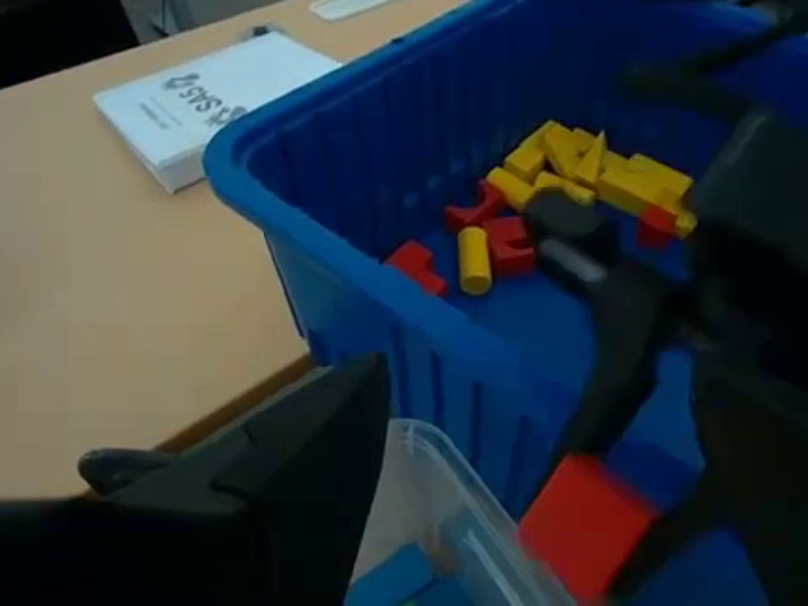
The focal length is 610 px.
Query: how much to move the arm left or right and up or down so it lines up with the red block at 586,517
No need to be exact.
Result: right by 2 cm and down by 8 cm
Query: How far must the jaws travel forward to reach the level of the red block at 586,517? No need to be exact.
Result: 6 cm
